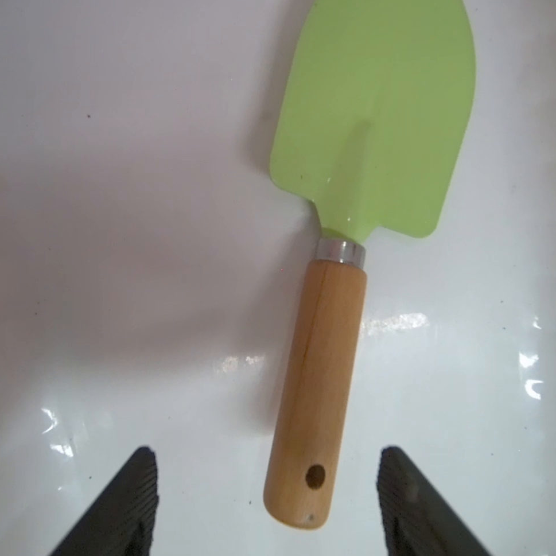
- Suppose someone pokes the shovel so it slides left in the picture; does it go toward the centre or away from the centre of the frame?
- toward the centre
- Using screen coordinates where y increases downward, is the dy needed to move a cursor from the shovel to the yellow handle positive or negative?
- positive
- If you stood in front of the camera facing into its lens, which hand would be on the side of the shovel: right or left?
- left
